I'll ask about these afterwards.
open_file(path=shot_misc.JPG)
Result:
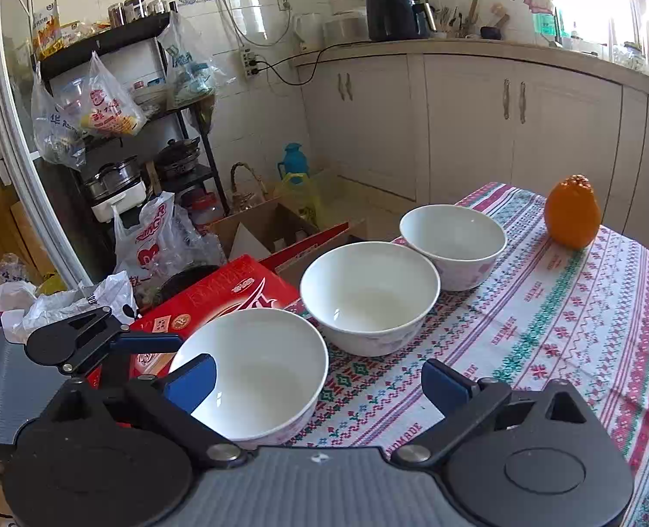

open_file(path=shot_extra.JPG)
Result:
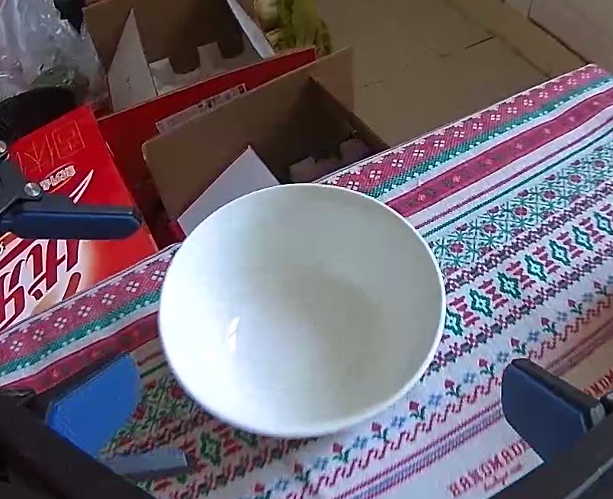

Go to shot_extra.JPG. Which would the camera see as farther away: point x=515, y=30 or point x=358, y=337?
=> point x=515, y=30
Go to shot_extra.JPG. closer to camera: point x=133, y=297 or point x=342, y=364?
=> point x=342, y=364
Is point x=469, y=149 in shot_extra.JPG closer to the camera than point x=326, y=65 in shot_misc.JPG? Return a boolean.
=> True
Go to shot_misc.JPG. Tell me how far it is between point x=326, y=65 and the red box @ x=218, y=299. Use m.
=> 1.372
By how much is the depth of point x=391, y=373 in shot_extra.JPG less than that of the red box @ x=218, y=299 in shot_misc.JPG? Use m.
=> 0.360
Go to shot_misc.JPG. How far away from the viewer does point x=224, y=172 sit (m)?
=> 1.585
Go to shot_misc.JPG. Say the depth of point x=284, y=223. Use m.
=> 1.095
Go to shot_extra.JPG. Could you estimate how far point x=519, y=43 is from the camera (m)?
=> 1.183
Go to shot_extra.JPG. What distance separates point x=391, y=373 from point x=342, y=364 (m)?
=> 0.032
